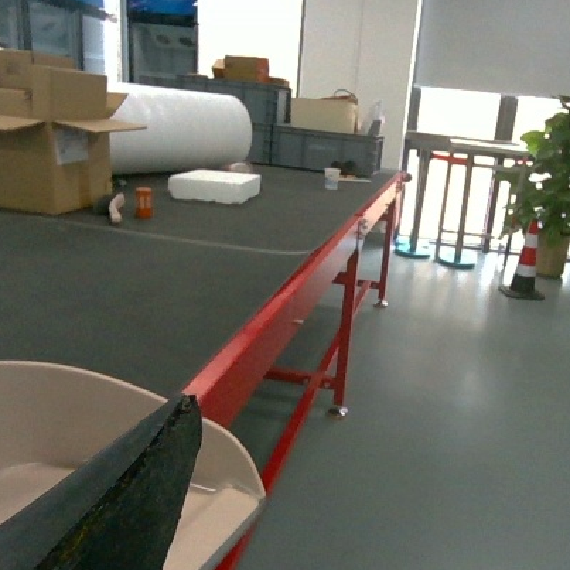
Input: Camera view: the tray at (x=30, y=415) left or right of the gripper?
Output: Left.
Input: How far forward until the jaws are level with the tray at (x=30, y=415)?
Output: 13.9cm.
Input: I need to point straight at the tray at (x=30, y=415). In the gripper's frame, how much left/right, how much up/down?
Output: Left: 18.3cm, down: 13.1cm.
